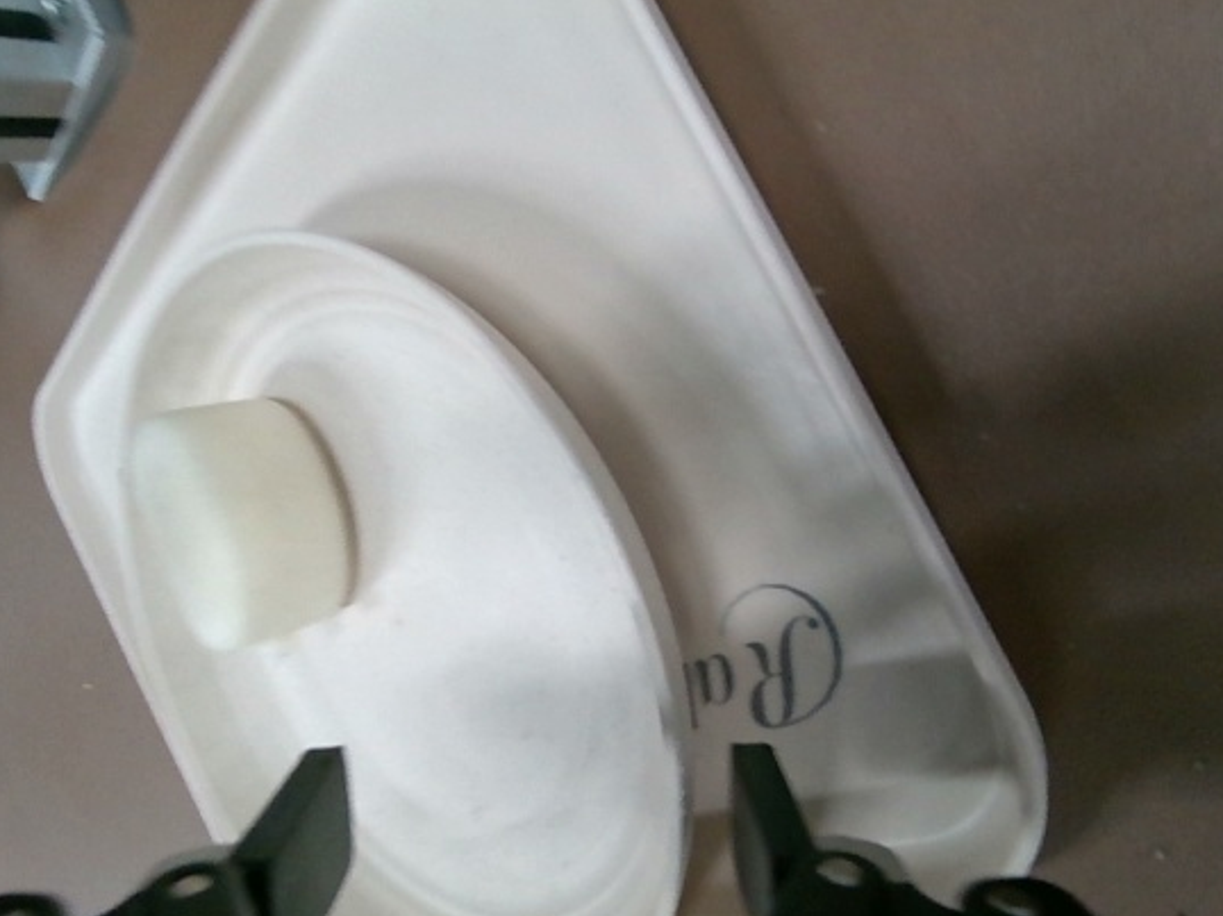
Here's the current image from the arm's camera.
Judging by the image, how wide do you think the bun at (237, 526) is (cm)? Approximately 4.9 cm.
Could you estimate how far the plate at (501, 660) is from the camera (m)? Looks like 0.217 m.
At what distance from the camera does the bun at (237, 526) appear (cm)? Roughly 21.7 cm.
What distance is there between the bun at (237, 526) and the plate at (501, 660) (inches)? Best guess: 2.9 in.
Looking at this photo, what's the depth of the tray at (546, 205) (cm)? The depth is 17.9 cm.
